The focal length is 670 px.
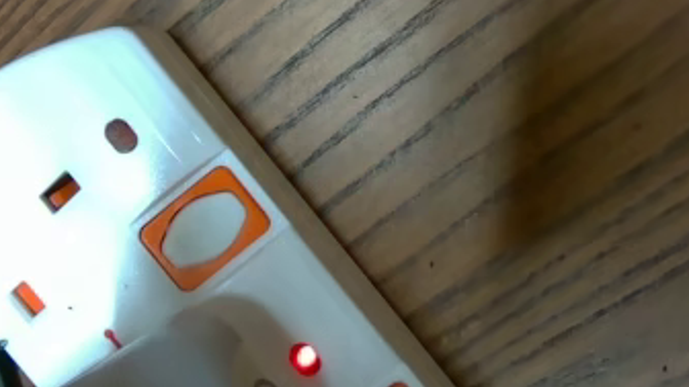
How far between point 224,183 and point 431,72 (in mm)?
47

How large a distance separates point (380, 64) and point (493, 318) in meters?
0.059

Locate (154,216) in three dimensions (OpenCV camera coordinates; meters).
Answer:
(-0.036, 0.004, 0.126)

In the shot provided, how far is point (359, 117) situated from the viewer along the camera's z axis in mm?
140

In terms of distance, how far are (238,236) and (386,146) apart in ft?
0.121

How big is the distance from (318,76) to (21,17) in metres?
0.070

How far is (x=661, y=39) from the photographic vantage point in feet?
0.418

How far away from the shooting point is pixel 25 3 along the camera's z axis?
0.488 ft

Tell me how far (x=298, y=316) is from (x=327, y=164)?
0.035 metres

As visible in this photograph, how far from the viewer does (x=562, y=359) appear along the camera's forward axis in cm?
14.3

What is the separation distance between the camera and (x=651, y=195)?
13.3cm

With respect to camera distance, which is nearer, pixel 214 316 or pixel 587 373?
pixel 214 316

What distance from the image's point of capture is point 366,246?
0.477ft

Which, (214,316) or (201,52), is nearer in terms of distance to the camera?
(214,316)

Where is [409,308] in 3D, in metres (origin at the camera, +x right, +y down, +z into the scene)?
(0.014, 0.025, 0.146)

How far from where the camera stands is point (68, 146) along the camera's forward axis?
12.6 centimetres

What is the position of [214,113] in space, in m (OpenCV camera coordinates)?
(-0.026, -0.016, 0.133)

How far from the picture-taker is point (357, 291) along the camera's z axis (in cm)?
13.4

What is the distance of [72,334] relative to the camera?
133mm

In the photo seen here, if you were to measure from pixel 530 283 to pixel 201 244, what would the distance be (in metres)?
0.068
